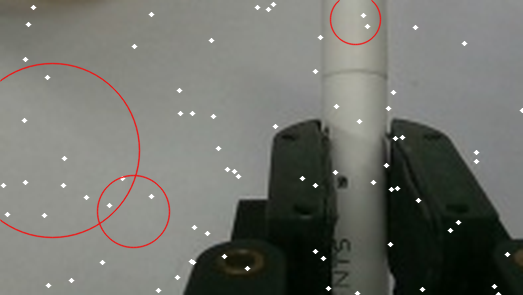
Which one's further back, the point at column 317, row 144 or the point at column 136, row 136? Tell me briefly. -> The point at column 136, row 136, by depth.
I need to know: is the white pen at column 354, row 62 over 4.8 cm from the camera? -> Yes.
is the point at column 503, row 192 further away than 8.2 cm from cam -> Yes.
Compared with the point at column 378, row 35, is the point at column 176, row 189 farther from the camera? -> Yes.
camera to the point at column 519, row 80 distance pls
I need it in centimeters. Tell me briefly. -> I'd estimate 16.1 cm.
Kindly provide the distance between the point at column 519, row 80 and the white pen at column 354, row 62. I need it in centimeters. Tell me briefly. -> Roughly 8.9 cm in a straight line.
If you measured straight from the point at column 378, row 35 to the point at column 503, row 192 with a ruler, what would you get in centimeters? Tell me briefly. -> Looks like 7.7 cm.
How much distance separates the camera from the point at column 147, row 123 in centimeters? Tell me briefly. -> 17.3 cm or so.
